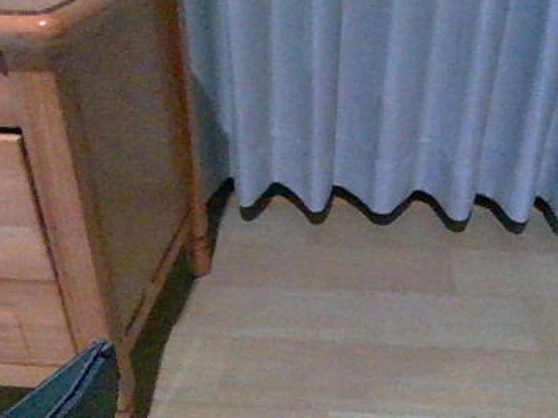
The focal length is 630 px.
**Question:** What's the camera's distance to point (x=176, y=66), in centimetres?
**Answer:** about 83 cm

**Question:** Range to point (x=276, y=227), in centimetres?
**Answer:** about 116 cm

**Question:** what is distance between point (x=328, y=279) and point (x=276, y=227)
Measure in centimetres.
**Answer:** about 18 cm

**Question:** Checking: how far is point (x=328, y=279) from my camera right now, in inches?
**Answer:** about 40 in

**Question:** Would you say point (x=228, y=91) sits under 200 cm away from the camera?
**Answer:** yes

